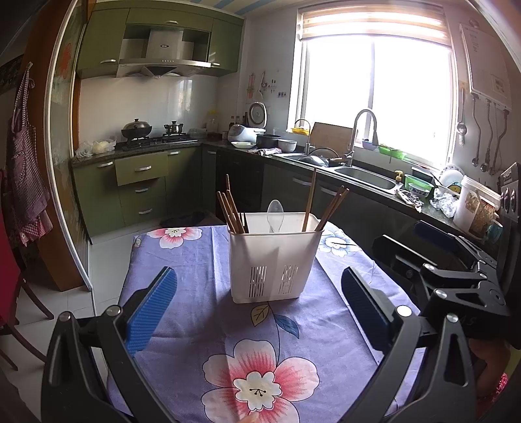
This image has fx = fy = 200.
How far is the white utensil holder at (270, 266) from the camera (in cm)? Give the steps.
True size: about 13.4 cm
Edge pixels: (229, 258), (315, 255)
Size in pixels = sqrt((315 - 229)^2 + (258 - 255)^2) = 86 px
Distance = focal length * true size / size in pixels = 200 * 13.4 / 86 = 31.2 cm
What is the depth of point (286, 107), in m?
1.662
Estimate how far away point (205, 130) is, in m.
2.256
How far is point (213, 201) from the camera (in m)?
1.928
